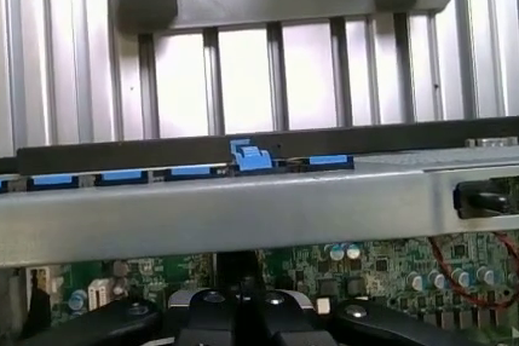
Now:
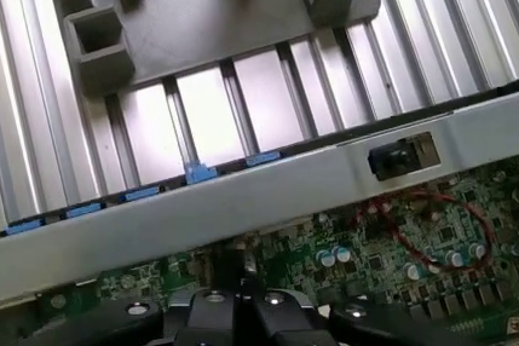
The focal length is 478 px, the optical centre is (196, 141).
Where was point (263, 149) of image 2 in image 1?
[293, 125]
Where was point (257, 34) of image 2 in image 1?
[313, 3]
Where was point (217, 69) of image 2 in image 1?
[263, 31]
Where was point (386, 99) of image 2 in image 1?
[430, 101]
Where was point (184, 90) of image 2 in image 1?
[224, 45]
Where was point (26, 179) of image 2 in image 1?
[40, 105]
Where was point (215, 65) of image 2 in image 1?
[262, 27]
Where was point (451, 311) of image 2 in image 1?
[445, 327]
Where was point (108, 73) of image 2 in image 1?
[148, 11]
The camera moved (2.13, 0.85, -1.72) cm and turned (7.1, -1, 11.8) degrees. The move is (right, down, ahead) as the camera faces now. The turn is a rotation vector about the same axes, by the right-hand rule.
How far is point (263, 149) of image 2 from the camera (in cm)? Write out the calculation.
Match in image 1: (293, 125)
Lens distortion: small
Without the rotation = (293, 125) rotated by (-7.1, 1, -11.8) degrees = (303, 163)
Disparity in x = 303 − 263 = 40 px
Pixels from centre = 303 − 196 = 107 px
Depth = (focal length × move right − pixels from centre × move ahead) ÷ disparity = (478 × 2.13 − 107 × (-1.72)) ÷ 40 = (1018.14 − (-184.04)) ÷ 40 = 1202.18 ÷ 40 = 30.1 cm
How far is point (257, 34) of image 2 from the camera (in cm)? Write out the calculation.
Match in image 1: (313, 3)
Lens distortion: small
Without the rotation = (313, 3) rotated by (-7.1, 1, -11.8) degrees = (294, 43)
Disparity in x = 294 − 257 = 37 px
Pixels from centre = 294 − 196 = 98 px
Depth = (focal length × move right − pixels from centre × move ahead) ÷ disparity = (478 × 2.13 − 98 × (-1.72)) ÷ 37 = (1018.14 − (-168.56)) ÷ 37 = 1186.7 ÷ 37 = 32.1 cm
